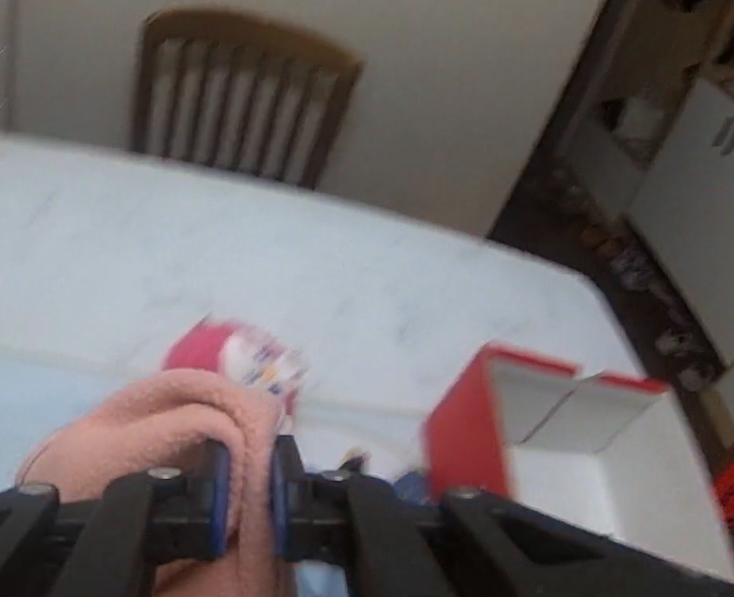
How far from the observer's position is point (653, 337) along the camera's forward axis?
7.655ft

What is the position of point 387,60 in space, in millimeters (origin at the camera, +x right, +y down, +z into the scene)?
(61, -537, 1271)

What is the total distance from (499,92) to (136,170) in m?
1.022

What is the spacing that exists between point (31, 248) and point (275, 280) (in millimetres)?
237

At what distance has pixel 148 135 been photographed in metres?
1.179

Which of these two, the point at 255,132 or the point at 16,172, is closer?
the point at 16,172

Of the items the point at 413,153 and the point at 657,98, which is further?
the point at 657,98

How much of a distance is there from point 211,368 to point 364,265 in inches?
11.91

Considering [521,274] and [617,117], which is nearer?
[521,274]

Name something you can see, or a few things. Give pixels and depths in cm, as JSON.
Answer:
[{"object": "slatted wooden chair", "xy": [241, 100], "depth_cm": 122.9}, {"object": "worktop", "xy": [77, 235], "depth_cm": 51.4}]

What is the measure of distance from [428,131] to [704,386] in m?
1.608

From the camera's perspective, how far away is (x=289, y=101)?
1244 mm

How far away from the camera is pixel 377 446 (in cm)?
46.9

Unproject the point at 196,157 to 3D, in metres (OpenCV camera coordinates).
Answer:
(-0.375, -0.319, 1.263)

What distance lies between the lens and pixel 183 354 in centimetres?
36.8

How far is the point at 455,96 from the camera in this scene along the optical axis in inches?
53.59

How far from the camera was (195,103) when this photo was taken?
46.73 inches

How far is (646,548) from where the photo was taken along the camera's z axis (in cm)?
45.6
